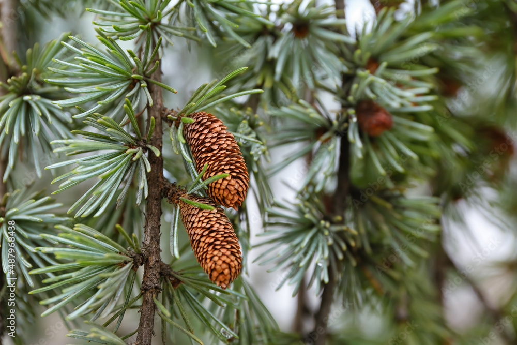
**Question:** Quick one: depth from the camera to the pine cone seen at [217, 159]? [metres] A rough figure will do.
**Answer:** about 0.22 metres

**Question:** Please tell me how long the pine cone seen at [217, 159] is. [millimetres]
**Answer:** about 43 millimetres

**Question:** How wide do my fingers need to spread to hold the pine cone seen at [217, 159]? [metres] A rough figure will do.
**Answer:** about 0.02 metres

